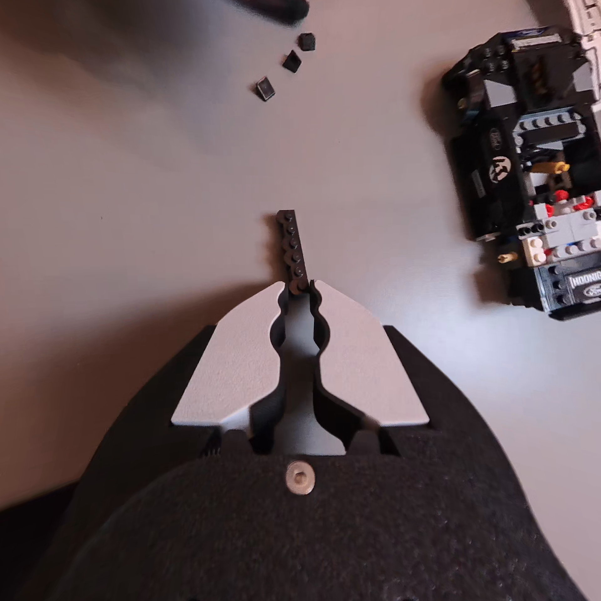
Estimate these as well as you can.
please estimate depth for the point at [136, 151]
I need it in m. Approx. 0.143 meters.
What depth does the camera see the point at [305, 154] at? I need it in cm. Approx. 15.2 centimeters.
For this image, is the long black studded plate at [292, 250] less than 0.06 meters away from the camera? No.
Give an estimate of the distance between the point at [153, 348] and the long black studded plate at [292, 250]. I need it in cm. Approx. 9.5 centimeters.
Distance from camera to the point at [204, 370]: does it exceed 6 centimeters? Yes.
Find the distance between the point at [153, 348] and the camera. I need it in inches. Approx. 5.5 inches.
